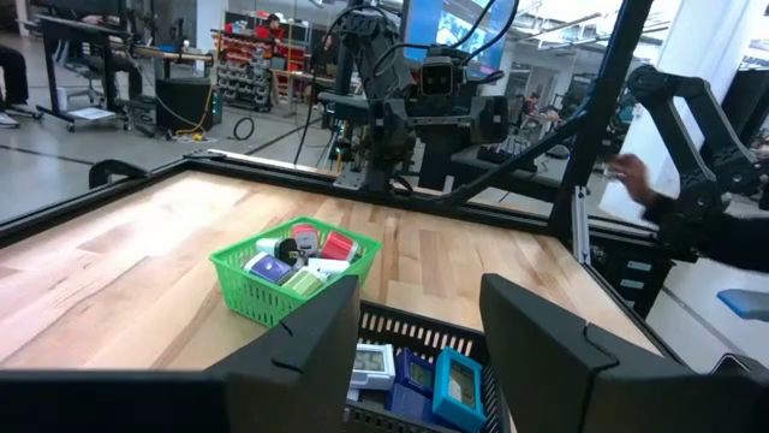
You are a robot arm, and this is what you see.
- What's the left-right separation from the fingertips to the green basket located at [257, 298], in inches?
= left 5.0
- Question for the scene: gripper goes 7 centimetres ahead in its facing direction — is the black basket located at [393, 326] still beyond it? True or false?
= True
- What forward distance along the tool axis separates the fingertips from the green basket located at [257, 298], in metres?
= 0.202
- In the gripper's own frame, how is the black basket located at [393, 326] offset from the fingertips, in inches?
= left 0.2, down 5.6 and forward 7.2
